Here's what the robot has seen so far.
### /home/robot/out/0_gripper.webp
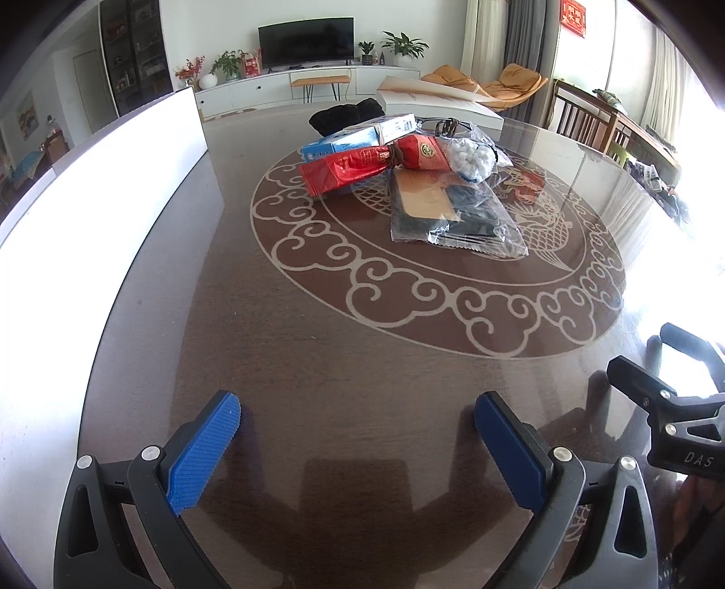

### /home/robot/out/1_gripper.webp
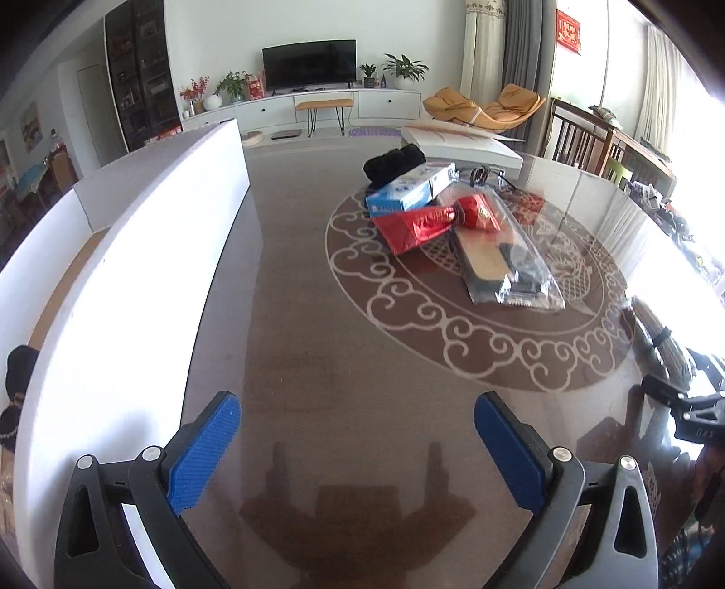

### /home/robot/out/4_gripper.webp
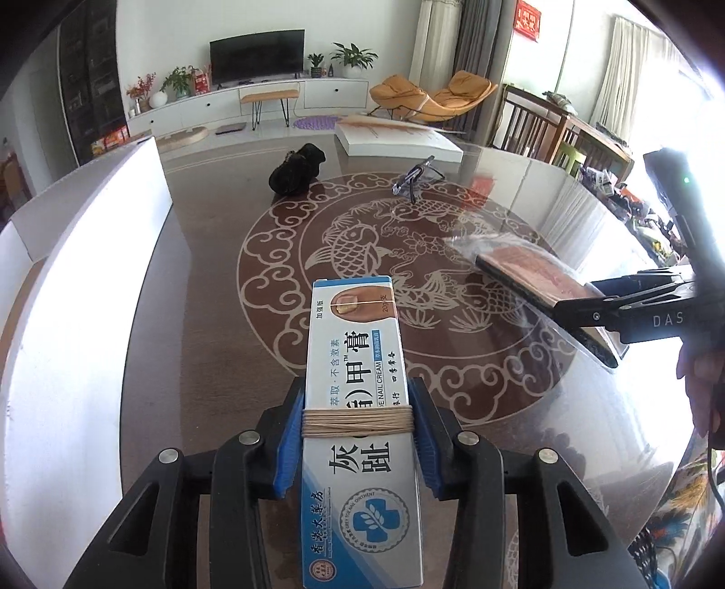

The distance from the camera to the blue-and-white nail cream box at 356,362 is 11.7 cm.
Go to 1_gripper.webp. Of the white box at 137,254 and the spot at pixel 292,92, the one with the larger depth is the spot at pixel 292,92.
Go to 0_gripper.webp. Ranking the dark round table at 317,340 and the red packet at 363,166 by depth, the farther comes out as the red packet.
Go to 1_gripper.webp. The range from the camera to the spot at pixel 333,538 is 10.3 cm.
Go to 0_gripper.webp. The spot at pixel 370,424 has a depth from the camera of 10.9 cm.
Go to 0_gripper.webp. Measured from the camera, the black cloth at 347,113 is 24.2 cm away.
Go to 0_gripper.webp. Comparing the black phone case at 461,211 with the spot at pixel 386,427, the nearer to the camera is the spot at pixel 386,427.
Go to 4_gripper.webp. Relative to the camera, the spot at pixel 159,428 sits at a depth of 13.9 cm.
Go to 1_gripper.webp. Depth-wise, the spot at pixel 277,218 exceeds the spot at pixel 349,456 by 13.9 cm.
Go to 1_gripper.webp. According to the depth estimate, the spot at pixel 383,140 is 44.6 cm from the camera.
